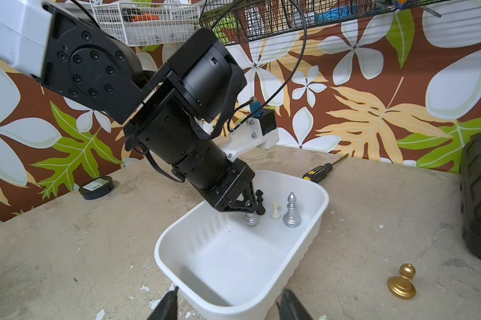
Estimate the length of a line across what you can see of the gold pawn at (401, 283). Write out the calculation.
Actual size ≈ 3.7 cm
Edge pixels: (401, 265), (401, 298)
Size in the image = 298 − 265 = 33 px
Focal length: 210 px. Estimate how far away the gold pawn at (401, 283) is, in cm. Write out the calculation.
Distance = focal length × actual size ÷ size in the image = 210 × 3.7 ÷ 33 = 23.5 cm
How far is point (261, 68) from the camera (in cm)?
63.3
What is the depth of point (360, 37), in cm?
45.2
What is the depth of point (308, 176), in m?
0.430
